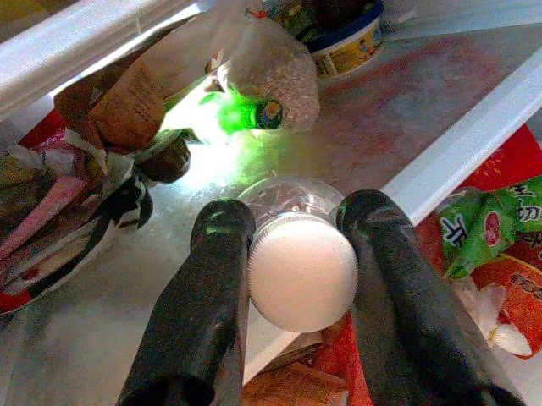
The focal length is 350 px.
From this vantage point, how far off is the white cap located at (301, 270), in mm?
84

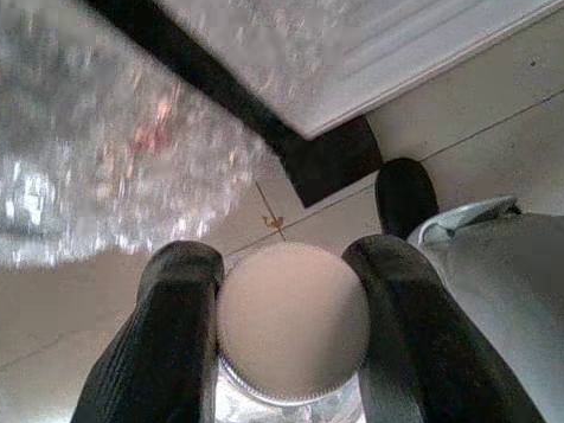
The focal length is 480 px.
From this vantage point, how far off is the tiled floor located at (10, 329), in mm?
668

